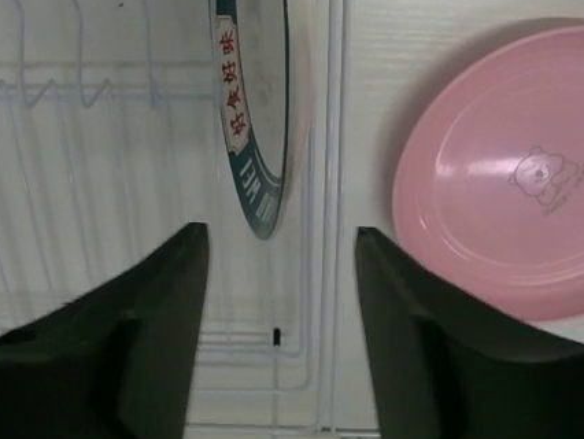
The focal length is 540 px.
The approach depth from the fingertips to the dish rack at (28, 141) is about 15.5cm.
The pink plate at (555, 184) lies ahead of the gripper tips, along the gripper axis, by 13.3cm.
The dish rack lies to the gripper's left.
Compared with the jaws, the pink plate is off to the right.
